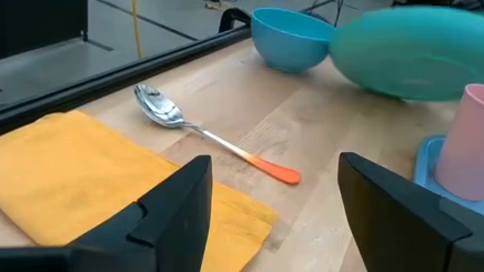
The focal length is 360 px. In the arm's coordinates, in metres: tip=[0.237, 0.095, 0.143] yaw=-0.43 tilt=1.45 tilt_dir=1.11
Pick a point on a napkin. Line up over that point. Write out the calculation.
Napkin: pixel (92, 182)
Where the gripper would land: below the image
Error right in the image ≈ -0.098 m
Error up in the image ≈ 0.139 m
Image right, in the arm's axes = (cos(yaw), sin(yaw)) = (cos(-0.43), sin(-0.43)) = (0.909, -0.417)
Image up, in the arm's axes = (-sin(yaw), cos(yaw)) = (0.417, 0.909)
Move = error right × image right + error up × image up = -0.098 × (0.909, -0.417) + 0.139 × (0.417, 0.909) = (-0.031, 0.167) m
New position = tip + move = (0.237, 0.095) + (-0.031, 0.167) = (0.206, 0.262) m
Length of the move = √((-0.031)² + 0.167²) = 0.170 m
Already lined up (within 0.02 m)? 0.170 ≥ 0.02, so no
